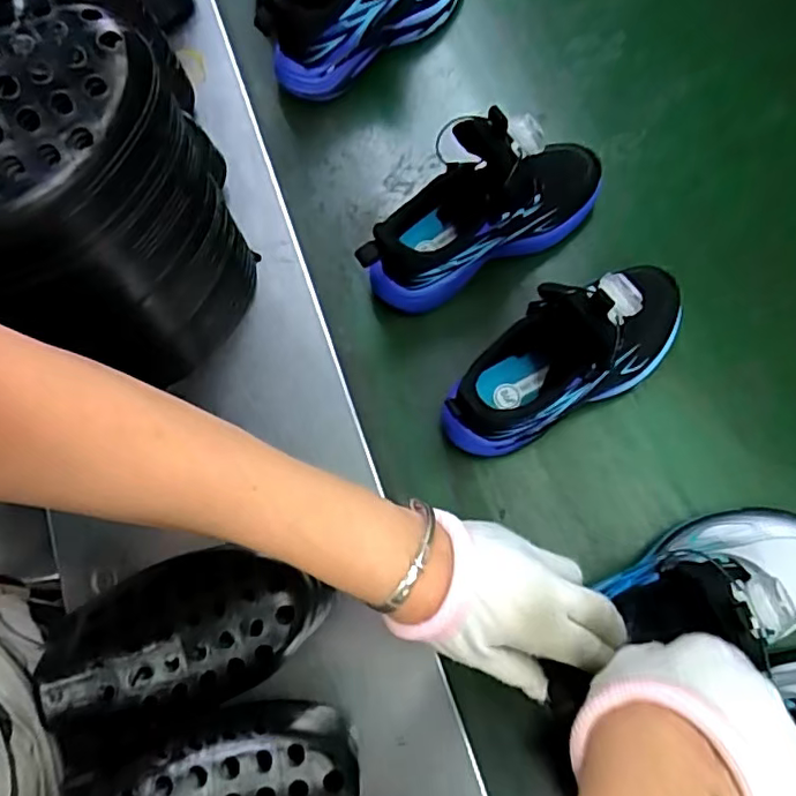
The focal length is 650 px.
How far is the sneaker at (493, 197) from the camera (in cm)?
47.1
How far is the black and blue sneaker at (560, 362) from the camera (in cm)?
44.0
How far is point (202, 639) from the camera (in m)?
0.29
